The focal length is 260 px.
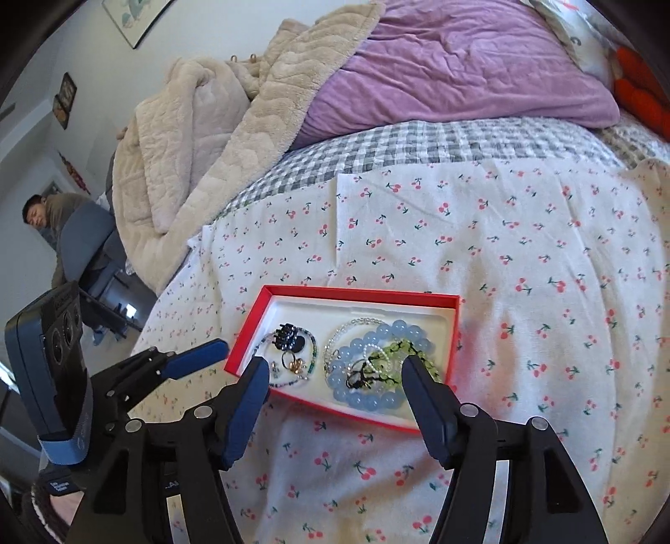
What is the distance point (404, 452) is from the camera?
0.520 feet

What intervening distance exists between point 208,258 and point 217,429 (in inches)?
18.10

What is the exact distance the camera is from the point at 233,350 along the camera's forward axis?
0.213 meters

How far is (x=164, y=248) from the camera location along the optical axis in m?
0.554

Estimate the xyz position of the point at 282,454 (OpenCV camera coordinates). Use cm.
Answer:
(-4.7, 13.8, 19.0)

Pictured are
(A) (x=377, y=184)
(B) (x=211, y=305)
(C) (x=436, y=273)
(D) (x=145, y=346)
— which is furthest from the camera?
(D) (x=145, y=346)

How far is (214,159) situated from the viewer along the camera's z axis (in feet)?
2.105

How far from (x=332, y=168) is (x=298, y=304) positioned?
24.2 cm

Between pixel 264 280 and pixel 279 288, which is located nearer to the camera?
pixel 279 288

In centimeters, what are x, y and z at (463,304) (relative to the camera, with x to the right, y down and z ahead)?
(10.9, 0.8, 20.3)

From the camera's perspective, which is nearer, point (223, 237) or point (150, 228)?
point (223, 237)

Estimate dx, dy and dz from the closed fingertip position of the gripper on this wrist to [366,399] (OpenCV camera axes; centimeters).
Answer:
(1.8, 3.2, 2.9)

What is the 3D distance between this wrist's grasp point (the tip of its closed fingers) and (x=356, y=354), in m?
0.056

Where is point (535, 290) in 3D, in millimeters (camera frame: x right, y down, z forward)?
(168, -4, 170)

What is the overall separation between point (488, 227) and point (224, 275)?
344 millimetres

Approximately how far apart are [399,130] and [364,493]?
49.4cm

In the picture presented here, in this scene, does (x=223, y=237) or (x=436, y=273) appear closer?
(x=436, y=273)

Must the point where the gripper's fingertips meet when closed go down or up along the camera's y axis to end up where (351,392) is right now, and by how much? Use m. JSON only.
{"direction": "down", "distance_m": 0.030}

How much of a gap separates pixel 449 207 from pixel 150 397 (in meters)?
0.504

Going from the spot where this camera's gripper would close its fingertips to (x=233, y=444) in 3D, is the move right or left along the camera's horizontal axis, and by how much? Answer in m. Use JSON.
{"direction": "left", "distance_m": 0.033}

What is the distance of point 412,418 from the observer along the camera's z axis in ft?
0.460

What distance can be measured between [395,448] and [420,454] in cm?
1.9

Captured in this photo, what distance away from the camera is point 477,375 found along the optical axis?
168mm

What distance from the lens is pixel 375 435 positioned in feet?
0.571

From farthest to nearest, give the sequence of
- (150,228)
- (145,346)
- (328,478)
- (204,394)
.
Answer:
1. (150,228)
2. (145,346)
3. (204,394)
4. (328,478)

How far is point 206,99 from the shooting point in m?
0.550

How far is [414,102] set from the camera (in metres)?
0.382
